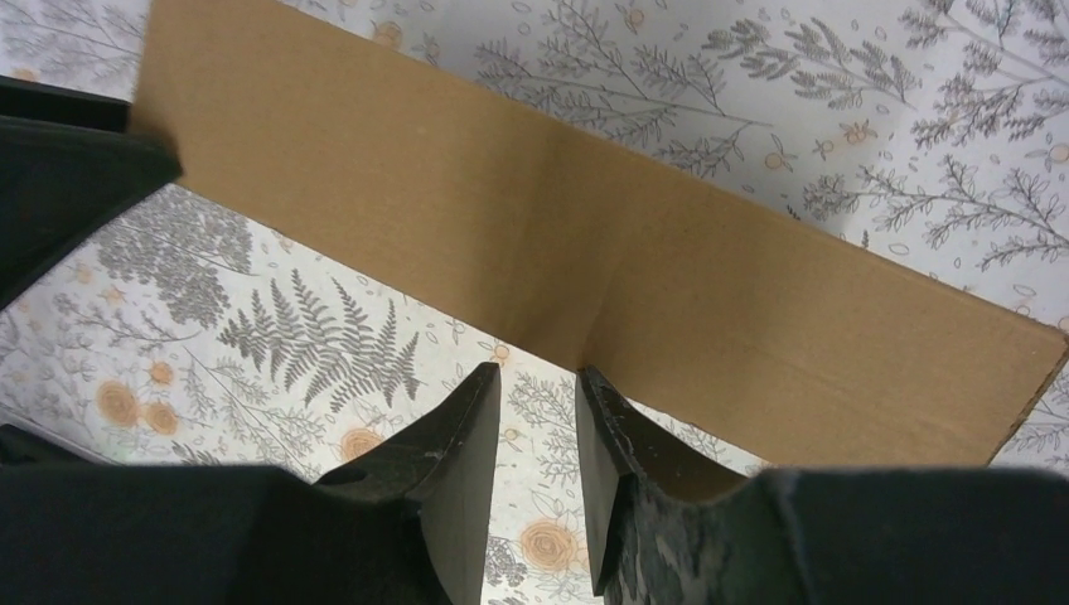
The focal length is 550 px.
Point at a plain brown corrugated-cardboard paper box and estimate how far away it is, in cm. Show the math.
Pixel: (755, 327)
Edges: (143, 69), (1008, 435)
Size in the image = sqrt((1008 - 143)^2 + (435 - 69)^2) = 939 px
True size: about 25.4 cm
Distance from the camera = focal length * true size / size in the image = 550 * 25.4 / 939 = 14.9 cm
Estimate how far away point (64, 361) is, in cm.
43.2
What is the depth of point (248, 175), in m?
0.157
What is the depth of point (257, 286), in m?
0.379
